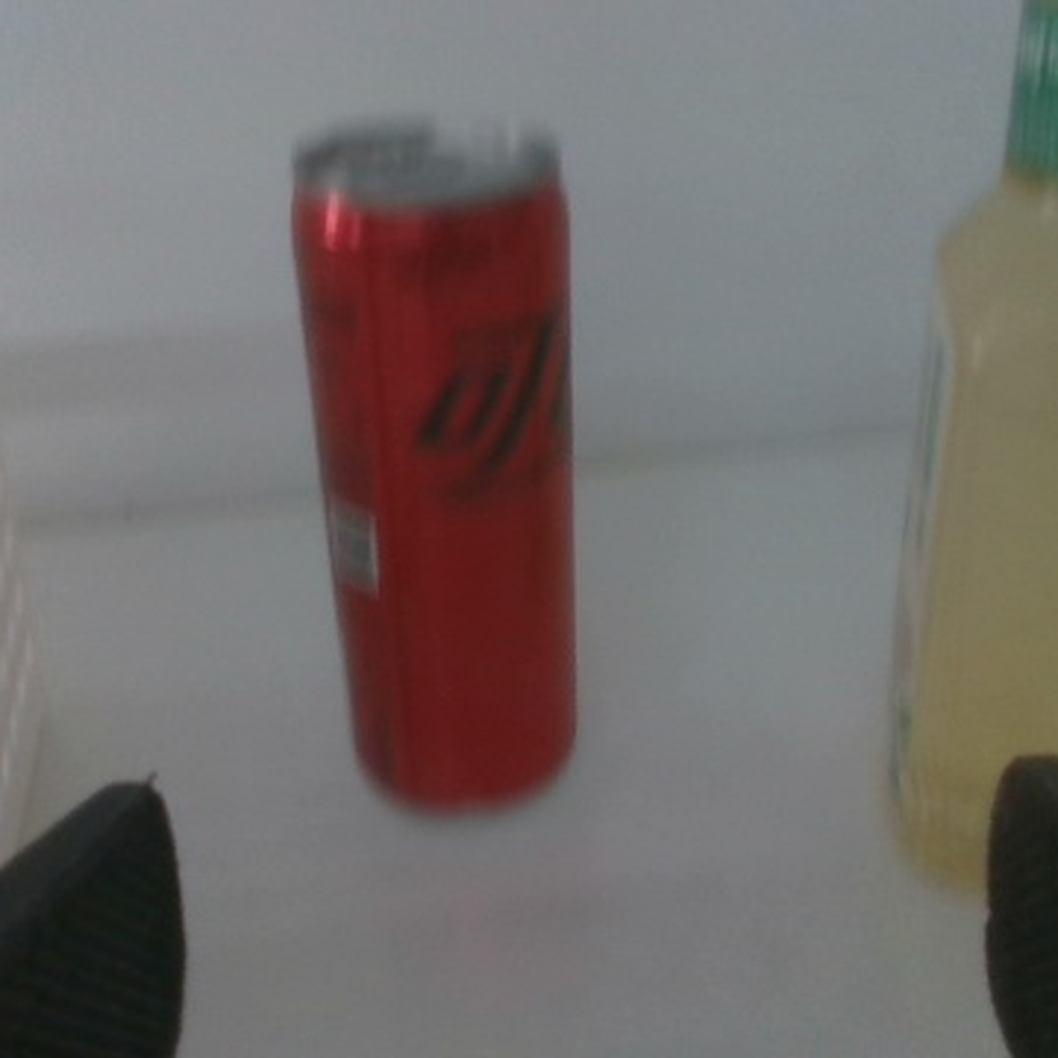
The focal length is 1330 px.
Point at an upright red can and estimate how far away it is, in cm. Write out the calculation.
Location: (439, 465)
Edges: (323, 470), (572, 465)
Span in the image = sqrt((572 - 323)^2 + (470 - 465)^2) = 249 px
Real span: about 5.4 cm
Depth = focal length * real span / span in the image = 1330 * 5.4 / 249 = 28.8 cm
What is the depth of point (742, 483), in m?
0.47
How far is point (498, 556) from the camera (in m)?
0.28
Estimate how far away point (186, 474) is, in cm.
47.5
